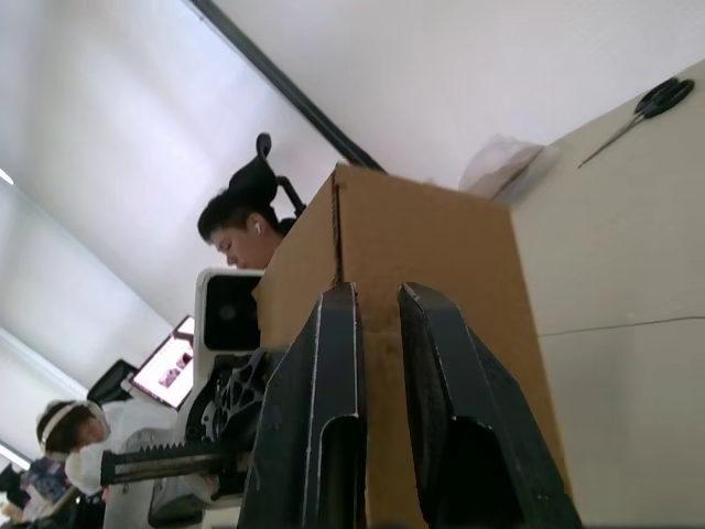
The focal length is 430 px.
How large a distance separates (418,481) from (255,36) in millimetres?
1071

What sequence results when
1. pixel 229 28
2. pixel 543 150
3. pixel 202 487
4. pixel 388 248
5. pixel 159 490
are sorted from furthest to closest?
pixel 229 28 → pixel 543 150 → pixel 159 490 → pixel 202 487 → pixel 388 248

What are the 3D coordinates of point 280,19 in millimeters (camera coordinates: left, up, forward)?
(153, 504, 906)

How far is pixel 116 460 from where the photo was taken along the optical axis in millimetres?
136

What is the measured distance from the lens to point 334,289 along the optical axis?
0.311 ft

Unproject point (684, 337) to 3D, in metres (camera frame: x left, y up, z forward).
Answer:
(-0.197, -0.047, 0.254)

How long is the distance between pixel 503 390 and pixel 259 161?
106.3 cm

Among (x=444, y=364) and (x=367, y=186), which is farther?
(x=367, y=186)

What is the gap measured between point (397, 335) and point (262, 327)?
0.342 ft

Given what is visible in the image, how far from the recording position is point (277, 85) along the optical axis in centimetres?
98.8

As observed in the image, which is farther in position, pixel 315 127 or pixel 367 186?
pixel 315 127

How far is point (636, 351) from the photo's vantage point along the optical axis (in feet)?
0.896

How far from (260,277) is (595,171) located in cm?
41.9

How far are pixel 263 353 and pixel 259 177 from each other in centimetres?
98.4

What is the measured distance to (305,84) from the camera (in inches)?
39.56

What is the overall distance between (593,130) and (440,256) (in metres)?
0.537

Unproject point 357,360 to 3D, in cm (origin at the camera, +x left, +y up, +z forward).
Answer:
(-0.1, -1.6, 6.8)

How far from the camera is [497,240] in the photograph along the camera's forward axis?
0.142 metres

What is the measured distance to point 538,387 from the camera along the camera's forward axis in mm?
128

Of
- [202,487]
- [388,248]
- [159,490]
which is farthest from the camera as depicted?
[159,490]

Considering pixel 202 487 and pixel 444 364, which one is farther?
pixel 202 487

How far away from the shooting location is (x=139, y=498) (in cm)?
24.1

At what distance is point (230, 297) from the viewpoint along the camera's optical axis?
224mm
